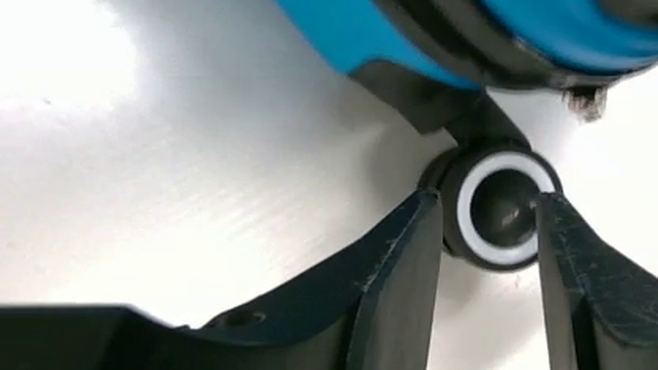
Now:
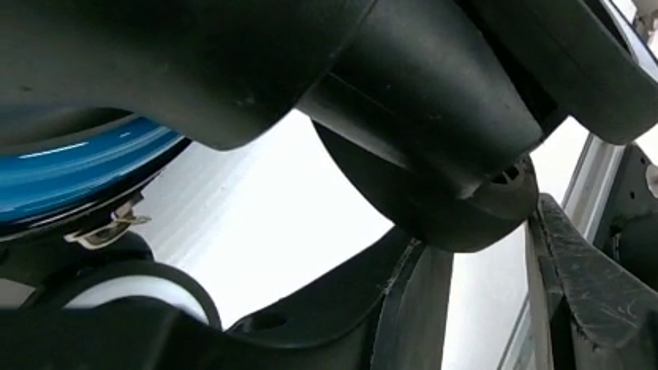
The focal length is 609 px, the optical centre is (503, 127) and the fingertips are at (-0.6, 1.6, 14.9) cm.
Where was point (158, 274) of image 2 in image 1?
[535, 160]
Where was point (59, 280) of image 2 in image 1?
[478, 143]
